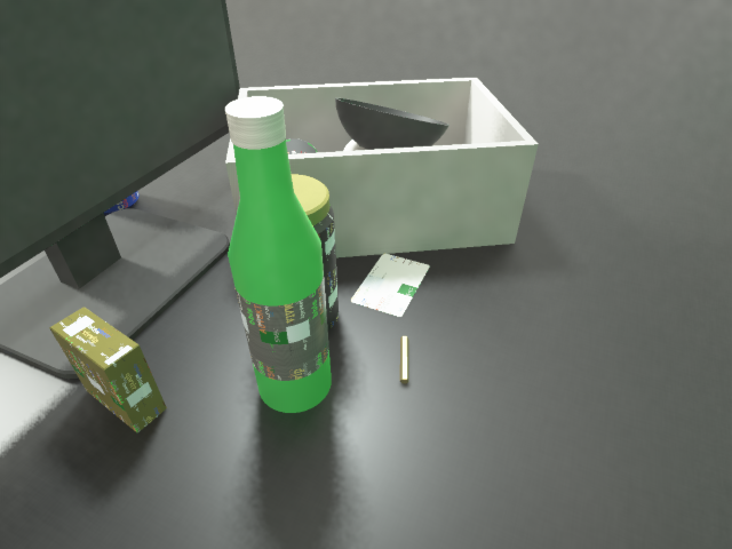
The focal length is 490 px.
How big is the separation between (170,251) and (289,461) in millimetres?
285

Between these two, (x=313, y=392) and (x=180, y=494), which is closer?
(x=180, y=494)

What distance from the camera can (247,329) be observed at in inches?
13.33

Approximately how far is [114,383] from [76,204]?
198 millimetres

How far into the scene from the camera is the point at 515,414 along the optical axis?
0.381 metres

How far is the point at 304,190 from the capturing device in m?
0.383

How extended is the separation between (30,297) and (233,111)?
35.2cm

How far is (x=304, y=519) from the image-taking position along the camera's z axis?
32.0 centimetres

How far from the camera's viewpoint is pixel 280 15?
4.654 ft

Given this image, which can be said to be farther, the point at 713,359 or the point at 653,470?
the point at 713,359

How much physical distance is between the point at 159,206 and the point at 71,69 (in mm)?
228

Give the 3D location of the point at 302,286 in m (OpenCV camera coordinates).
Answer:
(-0.040, 0.008, 0.308)

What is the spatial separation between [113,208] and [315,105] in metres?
0.277

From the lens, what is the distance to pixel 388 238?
0.528 meters

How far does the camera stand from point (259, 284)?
0.980 ft

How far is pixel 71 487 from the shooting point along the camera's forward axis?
0.337 meters

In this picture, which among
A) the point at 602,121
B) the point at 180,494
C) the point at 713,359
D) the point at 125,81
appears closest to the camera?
the point at 180,494

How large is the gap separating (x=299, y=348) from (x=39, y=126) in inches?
11.06

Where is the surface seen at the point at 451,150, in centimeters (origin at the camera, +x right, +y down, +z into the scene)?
(8.2, -11.9, 47.1)

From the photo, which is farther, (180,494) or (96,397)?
(96,397)

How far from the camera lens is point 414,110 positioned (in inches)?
25.14

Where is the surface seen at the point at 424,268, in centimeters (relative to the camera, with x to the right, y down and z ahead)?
(6.3, -0.7, 52.0)

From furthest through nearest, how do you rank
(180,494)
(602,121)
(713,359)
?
1. (602,121)
2. (713,359)
3. (180,494)
